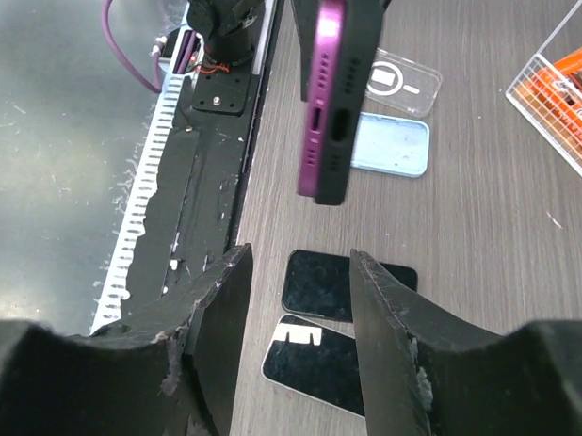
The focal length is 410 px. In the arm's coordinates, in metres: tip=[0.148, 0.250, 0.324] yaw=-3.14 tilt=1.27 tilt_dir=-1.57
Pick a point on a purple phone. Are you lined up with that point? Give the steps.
Purple phone: pixel (333, 5)
Going straight down, the gripper lands at: (297, 335)
Offset right in the picture: about 0.009 m
Offset up in the picture: about 0.066 m
Picture right, in the arm's axes = (cos(yaw), sin(yaw)) = (cos(-3.14), sin(-3.14)) = (-1.000, -0.002)
Picture up, in the arm's axes = (-sin(yaw), cos(yaw)) = (0.002, -1.000)
Move = offset right * picture right + offset up * picture up = 0.009 * (-1.000, -0.002) + 0.066 * (0.002, -1.000) = (-0.009, -0.066) m
New position = tip + move = (0.148, 0.250) + (-0.009, -0.066) = (0.139, 0.184) m
Length of the move = sqrt((-0.009)^2 + (-0.066)^2) = 0.067 m
Lined up (within 0.02 m)? 0.067 >= 0.02, so no
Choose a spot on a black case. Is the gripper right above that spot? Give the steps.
Black case: pixel (364, 11)
Going straight down, the gripper lands at: (297, 335)
Offset right in the picture: about 0.018 m
Offset up in the picture: about 0.061 m
Picture right, in the arm's axes = (cos(yaw), sin(yaw)) = (cos(-3.14), sin(-3.14)) = (-1.000, -0.002)
Picture up, in the arm's axes = (-sin(yaw), cos(yaw)) = (0.002, -1.000)
Move = offset right * picture right + offset up * picture up = 0.018 * (-1.000, -0.002) + 0.061 * (0.002, -1.000) = (-0.018, -0.061) m
New position = tip + move = (0.148, 0.250) + (-0.018, -0.061) = (0.130, 0.189) m
Length of the move = sqrt((-0.018)^2 + (-0.061)^2) = 0.064 m
Lined up (within 0.02 m)? 0.064 >= 0.02, so no
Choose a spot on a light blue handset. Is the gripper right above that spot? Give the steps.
Light blue handset: pixel (392, 138)
Going straight down, the gripper lands at: (297, 335)
Offset right in the picture: about 0.117 m
Offset up in the picture: about 0.242 m
Picture right, in the arm's axes = (cos(yaw), sin(yaw)) = (cos(-3.14), sin(-3.14)) = (-1.000, -0.002)
Picture up, in the arm's axes = (-sin(yaw), cos(yaw)) = (0.002, -1.000)
Move = offset right * picture right + offset up * picture up = 0.117 * (-1.000, -0.002) + 0.242 * (0.002, -1.000) = (-0.117, -0.242) m
New position = tip + move = (0.148, 0.250) + (-0.117, -0.242) = (0.031, 0.008) m
Length of the move = sqrt((-0.117)^2 + (-0.242)^2) = 0.269 m
Lined up (within 0.02 m)? 0.269 >= 0.02, so no
